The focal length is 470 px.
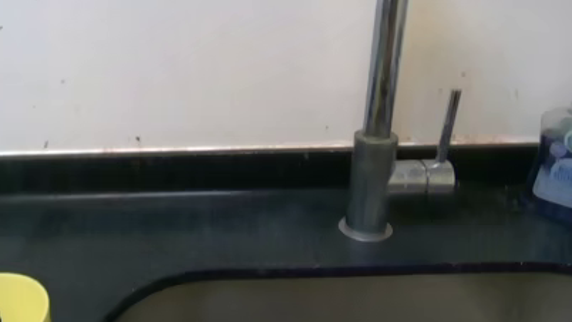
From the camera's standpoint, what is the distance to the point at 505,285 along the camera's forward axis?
0.39 metres

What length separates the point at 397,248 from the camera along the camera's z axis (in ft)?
1.34

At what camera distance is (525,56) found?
504mm

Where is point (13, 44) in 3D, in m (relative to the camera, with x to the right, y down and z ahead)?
(-0.263, -0.113, 0.424)

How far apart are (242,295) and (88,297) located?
0.12 metres

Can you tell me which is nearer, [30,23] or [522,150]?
[30,23]

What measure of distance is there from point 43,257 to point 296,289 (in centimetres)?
21.6

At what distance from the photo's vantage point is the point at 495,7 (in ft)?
1.58

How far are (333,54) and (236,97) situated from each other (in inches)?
4.11

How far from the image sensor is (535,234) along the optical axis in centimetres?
44.2

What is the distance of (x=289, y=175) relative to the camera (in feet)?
1.62

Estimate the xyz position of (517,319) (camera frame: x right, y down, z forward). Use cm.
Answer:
(17.8, 12.4, 38.0)

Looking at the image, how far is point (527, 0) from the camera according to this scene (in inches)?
19.06

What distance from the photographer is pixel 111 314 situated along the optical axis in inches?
12.40

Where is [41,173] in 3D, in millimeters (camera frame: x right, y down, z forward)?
(-255, 12, 459)

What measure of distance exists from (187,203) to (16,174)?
18.2cm

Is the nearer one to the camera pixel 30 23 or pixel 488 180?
pixel 30 23

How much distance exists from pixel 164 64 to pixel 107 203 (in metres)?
0.15

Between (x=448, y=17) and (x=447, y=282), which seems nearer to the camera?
(x=447, y=282)

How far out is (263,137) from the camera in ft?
1.62

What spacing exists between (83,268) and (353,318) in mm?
219
